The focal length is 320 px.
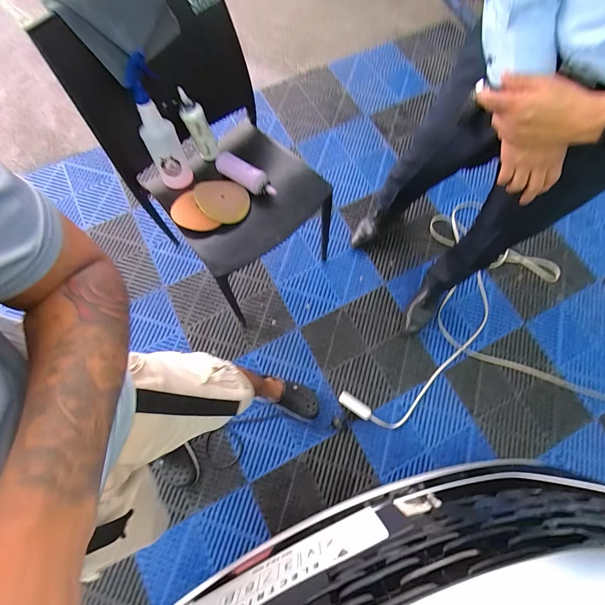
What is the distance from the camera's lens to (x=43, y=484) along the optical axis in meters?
0.161

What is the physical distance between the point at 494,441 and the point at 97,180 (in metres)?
2.018

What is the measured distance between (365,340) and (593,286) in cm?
97.5

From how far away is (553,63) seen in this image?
444mm

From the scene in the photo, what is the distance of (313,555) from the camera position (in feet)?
1.894

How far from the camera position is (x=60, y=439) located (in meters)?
0.181

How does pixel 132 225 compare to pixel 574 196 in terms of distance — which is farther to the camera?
pixel 132 225

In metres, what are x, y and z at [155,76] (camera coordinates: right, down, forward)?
(-0.378, -0.580, 0.834)

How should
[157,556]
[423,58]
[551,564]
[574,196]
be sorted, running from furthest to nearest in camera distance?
1. [423,58]
2. [157,556]
3. [574,196]
4. [551,564]

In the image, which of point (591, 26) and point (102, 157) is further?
point (102, 157)

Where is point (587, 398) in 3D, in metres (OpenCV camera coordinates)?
(1.049, 0.354, 1.193)

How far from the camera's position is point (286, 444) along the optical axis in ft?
3.774

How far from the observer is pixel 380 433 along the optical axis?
1.156 metres

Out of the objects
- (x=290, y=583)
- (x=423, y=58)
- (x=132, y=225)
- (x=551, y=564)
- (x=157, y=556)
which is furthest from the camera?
(x=423, y=58)

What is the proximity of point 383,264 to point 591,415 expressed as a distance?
0.927 meters

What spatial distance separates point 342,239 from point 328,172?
1.125ft

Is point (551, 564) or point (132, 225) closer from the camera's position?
point (551, 564)

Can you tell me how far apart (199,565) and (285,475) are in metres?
0.359

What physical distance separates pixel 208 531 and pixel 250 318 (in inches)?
28.76

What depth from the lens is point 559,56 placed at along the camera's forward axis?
16.90 inches

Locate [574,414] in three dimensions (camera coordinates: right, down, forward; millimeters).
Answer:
(989, 406, 1179)

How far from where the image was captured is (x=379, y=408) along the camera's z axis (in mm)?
1180

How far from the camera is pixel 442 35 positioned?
1801 mm
